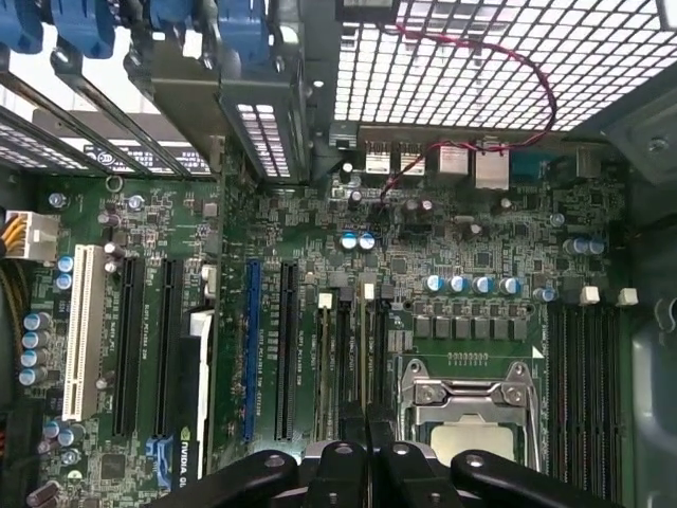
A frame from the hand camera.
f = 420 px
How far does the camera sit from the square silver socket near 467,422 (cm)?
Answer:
roughly 21.4 cm
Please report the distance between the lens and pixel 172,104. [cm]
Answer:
roughly 13.1 cm
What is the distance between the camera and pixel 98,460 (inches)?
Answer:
roughly 8.3 in
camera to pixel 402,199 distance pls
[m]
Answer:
roughly 0.226 m
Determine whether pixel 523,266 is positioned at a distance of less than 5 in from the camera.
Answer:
no
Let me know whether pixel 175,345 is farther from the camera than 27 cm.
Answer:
no
